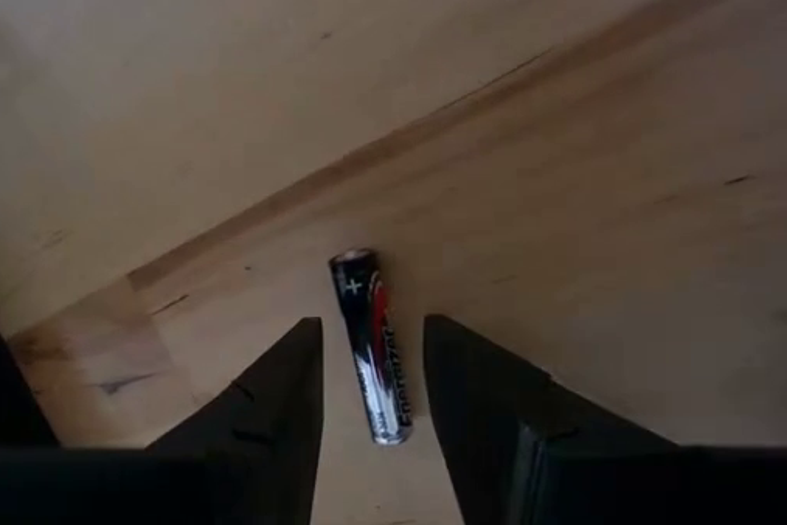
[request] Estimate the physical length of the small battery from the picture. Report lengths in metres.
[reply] Roughly 0.046 meters.
